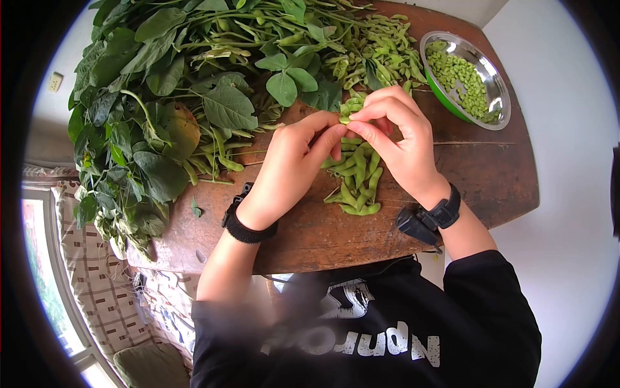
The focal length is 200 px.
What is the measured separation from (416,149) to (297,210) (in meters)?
0.188

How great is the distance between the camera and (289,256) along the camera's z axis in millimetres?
289

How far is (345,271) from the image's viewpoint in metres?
0.395

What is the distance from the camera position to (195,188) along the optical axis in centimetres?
29.5

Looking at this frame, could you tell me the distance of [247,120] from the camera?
0.846ft

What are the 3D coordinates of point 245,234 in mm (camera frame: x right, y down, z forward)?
(-82, 44, 193)

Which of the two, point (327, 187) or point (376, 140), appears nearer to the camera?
point (376, 140)

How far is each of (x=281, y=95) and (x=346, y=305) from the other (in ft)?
1.078

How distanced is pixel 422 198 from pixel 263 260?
0.248 metres

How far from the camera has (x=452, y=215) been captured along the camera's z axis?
0.211 m

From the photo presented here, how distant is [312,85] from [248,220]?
194 mm

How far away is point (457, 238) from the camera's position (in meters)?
0.233

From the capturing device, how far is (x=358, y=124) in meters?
0.193

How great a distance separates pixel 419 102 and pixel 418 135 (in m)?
0.190

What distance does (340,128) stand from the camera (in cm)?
20.0

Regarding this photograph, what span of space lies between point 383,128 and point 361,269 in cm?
29.3

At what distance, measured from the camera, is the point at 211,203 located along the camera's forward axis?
0.967ft

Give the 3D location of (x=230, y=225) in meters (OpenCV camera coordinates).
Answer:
(-0.101, 0.035, 0.196)

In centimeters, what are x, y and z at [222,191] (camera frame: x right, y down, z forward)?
(-16.5, -0.2, 29.5)
